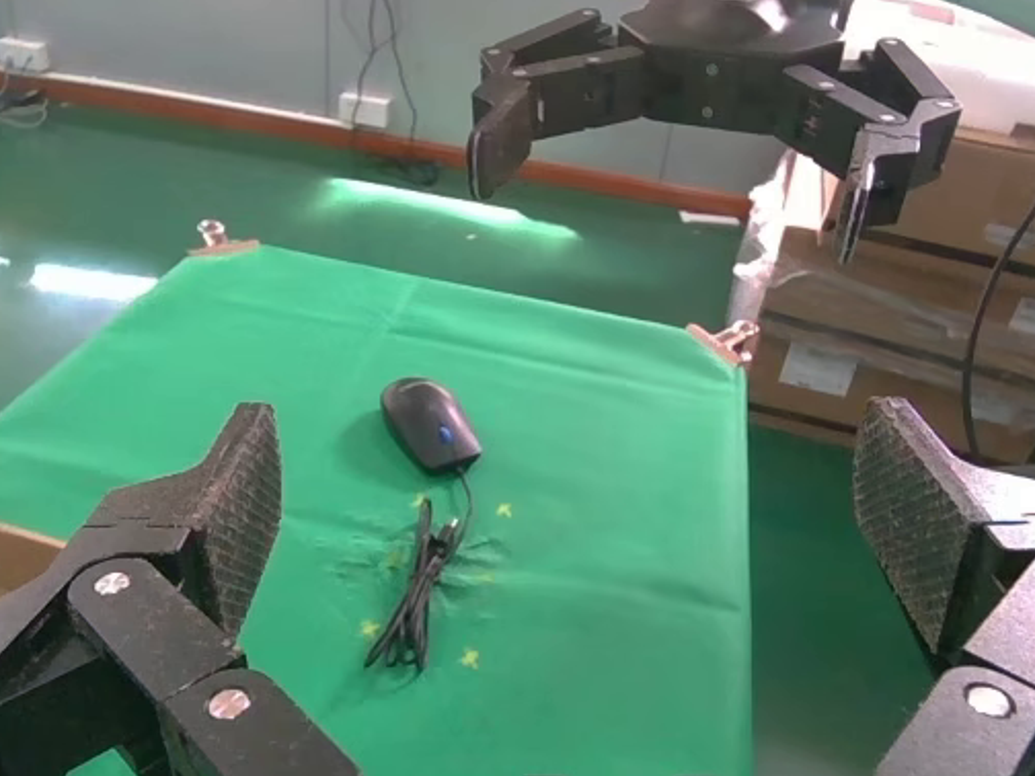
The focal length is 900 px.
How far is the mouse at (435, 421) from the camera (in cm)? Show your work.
True span ≈ 5.9 cm
Edges: (397, 441), (463, 408)
Span in the image = √((463 − 397)² + (441 − 408)²) = 74 px
Depth = focal length × true span / span in the image = 900 × 5.9 / 74 = 71.8 cm
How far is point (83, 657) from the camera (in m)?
0.098
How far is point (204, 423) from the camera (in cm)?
72.2
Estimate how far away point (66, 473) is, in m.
0.659
